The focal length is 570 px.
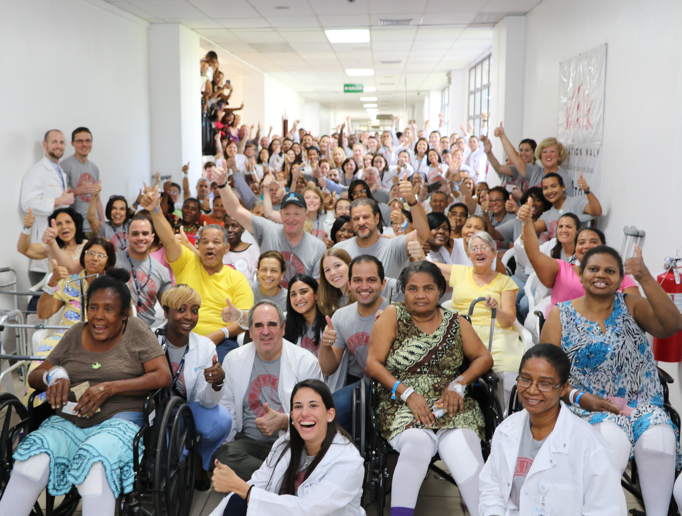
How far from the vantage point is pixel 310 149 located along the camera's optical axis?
28.7ft

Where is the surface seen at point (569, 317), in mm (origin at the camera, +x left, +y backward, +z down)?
(-1078, -2699, 279)

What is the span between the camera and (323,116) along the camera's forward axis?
86.6 ft

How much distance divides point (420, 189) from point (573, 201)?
203 cm

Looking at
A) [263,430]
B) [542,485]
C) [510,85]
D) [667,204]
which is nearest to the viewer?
[542,485]

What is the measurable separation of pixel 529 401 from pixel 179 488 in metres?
1.70

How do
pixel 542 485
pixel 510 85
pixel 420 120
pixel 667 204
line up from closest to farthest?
pixel 542 485 < pixel 667 204 < pixel 510 85 < pixel 420 120

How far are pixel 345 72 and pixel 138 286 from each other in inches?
433

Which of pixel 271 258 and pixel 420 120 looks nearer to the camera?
pixel 271 258

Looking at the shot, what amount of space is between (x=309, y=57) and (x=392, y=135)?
2.27 m

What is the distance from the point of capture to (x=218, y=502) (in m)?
2.91

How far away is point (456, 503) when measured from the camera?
2.91 m

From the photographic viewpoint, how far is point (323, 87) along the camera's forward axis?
17.3m

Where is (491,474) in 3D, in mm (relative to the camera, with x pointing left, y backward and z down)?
(-541, -2064, 778)

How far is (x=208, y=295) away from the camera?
366 centimetres

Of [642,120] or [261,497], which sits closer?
[261,497]

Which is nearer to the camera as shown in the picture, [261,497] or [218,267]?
[261,497]

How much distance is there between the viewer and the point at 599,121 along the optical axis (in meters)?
4.81

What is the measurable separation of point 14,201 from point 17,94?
0.93 meters

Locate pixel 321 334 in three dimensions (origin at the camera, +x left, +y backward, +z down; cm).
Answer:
(11, -330, 44)

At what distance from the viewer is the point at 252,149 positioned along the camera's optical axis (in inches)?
375

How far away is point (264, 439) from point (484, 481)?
3.91 feet

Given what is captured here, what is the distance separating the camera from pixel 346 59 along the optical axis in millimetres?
11578
